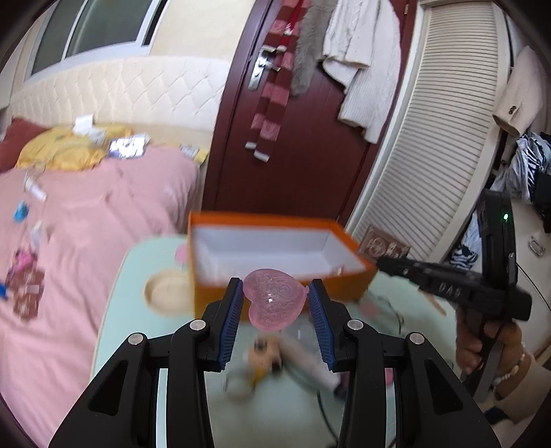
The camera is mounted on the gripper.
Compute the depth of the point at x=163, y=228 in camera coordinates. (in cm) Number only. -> 41.8
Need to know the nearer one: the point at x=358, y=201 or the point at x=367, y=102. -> point at x=367, y=102
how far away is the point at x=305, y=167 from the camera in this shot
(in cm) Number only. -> 97.5
